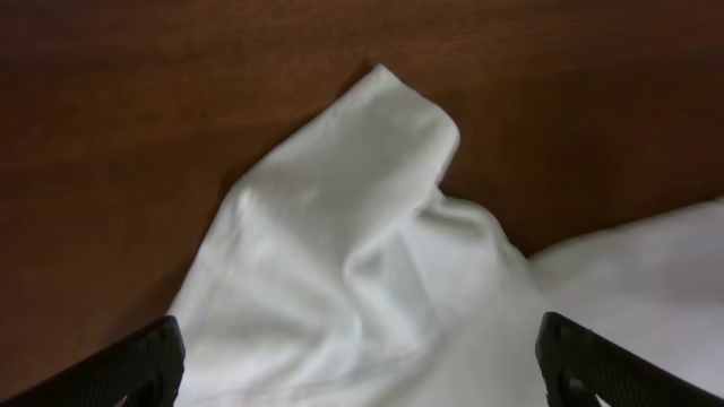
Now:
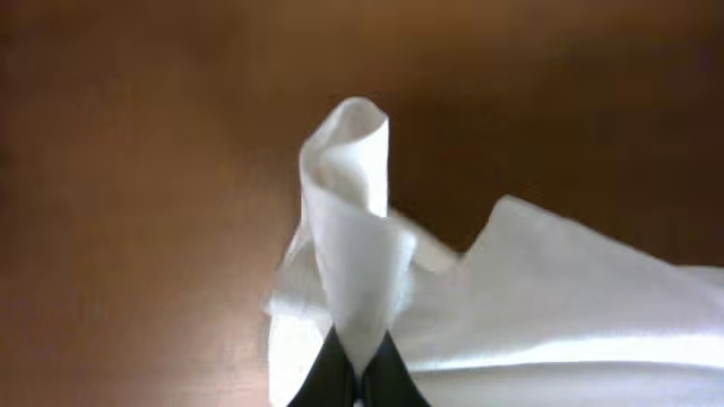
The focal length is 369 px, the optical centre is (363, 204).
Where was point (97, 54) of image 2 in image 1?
out of view
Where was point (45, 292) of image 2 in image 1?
out of view
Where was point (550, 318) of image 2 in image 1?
out of view
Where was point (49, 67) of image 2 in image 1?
out of view
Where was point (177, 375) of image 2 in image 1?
out of view
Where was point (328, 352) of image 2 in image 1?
on the gripper
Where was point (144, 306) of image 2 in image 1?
out of view
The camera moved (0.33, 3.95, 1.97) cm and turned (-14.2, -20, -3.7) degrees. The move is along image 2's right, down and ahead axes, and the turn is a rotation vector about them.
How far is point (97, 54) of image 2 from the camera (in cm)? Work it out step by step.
Match in image 1: out of view, so can't triangulate
Estimated depth ≈ 20.4 cm
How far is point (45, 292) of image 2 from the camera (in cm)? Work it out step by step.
Match in image 1: out of view, so can't triangulate
Estimated depth ≈ 26.3 cm
